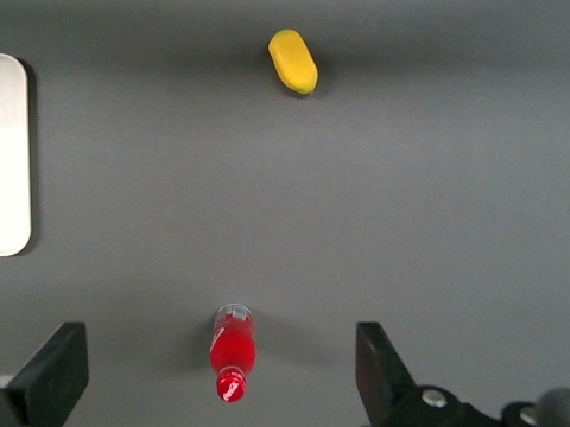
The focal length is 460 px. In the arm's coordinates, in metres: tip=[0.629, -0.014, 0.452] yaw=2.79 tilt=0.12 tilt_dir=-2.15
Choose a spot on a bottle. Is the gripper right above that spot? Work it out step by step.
Bottle: pixel (233, 344)
Where the gripper would land: (231, 211)
Error right in the picture ≈ 0.000 m
Error up in the picture ≈ -0.132 m
Picture right, in the arm's axes = (cos(yaw), sin(yaw)) = (cos(2.79), sin(2.79)) = (-0.939, 0.344)
Picture up, in the arm's axes = (-sin(yaw), cos(yaw)) = (-0.344, -0.939)
Move = error right · picture right + error up · picture up = 0.000 · (-0.939, 0.344) + (-0.132) · (-0.344, -0.939) = (0.045, 0.124) m
Target = tip + move = (0.629, -0.014) + (0.045, 0.124) = (0.674, 0.110) m
Distance to move = √(0.045² + 0.124²) = 0.132 m
Lined up (within 0.02 m)? 0.132 ≥ 0.02, so no
